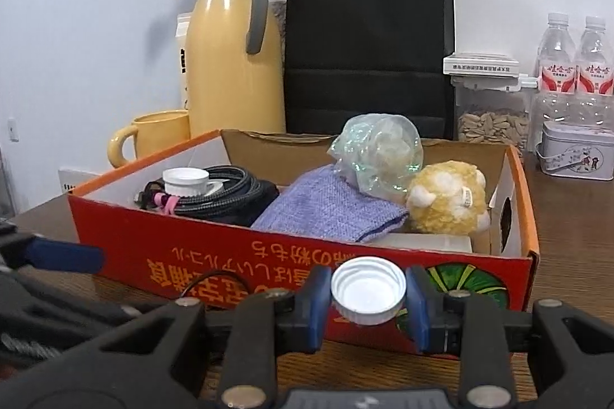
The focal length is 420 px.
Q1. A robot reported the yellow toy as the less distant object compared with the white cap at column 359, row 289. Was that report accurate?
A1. no

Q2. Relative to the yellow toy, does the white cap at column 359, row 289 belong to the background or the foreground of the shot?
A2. the foreground

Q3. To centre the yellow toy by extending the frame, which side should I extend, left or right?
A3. right

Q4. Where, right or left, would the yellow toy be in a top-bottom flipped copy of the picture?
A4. right

